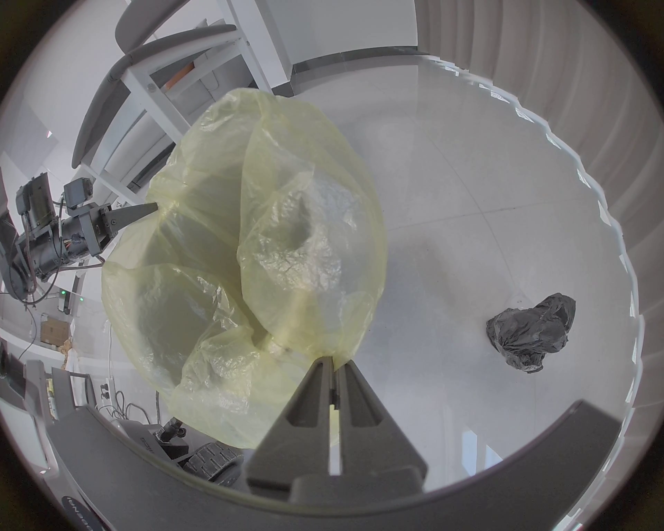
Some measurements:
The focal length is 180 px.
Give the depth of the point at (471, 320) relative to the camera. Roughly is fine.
In this image, the depth of the point at (471, 320) is roughly 0.26m.
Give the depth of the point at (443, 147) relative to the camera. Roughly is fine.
In this image, the depth of the point at (443, 147) is roughly 0.41m.
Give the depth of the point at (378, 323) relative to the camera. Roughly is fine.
In this image, the depth of the point at (378, 323) is roughly 0.30m.
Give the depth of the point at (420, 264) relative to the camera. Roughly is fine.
In this image, the depth of the point at (420, 264) is roughly 0.31m.
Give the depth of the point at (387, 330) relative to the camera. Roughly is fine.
In this image, the depth of the point at (387, 330) is roughly 0.29m.
